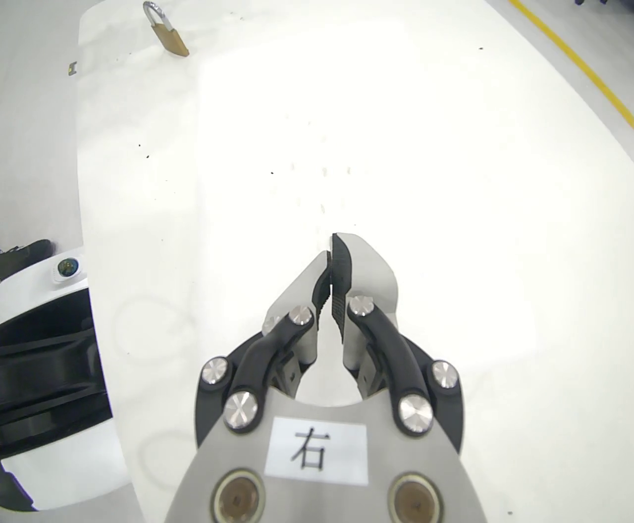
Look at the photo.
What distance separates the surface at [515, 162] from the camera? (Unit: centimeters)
Approx. 22 cm.
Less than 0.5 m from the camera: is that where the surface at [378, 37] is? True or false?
True.
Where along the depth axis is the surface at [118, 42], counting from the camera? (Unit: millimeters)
Approx. 329 mm.
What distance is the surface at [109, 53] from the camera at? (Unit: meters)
Approx. 0.32 m.
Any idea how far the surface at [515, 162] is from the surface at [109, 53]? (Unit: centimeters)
Approx. 56 cm.
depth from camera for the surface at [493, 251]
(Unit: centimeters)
Approx. 20 cm.
